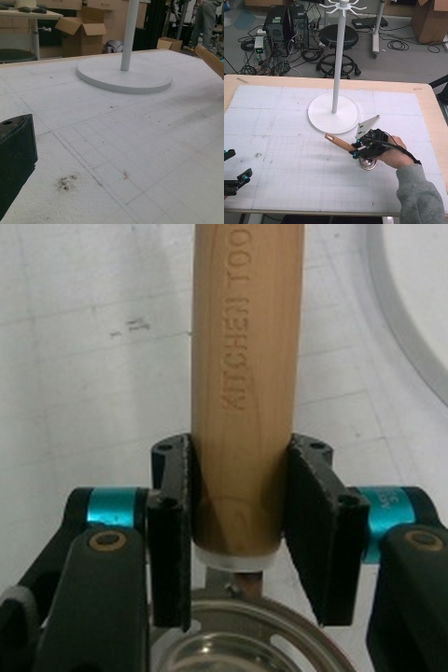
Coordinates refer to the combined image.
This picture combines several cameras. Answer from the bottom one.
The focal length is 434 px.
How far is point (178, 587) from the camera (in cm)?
7.5
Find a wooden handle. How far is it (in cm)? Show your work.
Position in the image: (241, 366)
Edge pixels: (191, 385), (293, 389)
Size in pixels = sqrt((293 - 191)**2 + (389 - 385)**2) = 102 px
Real size ~ 2.1 cm
Depth = focal length * real size / size in pixels = 434 * 2.1 / 102 = 8.9 cm
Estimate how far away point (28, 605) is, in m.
0.063
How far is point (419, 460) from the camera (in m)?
0.156
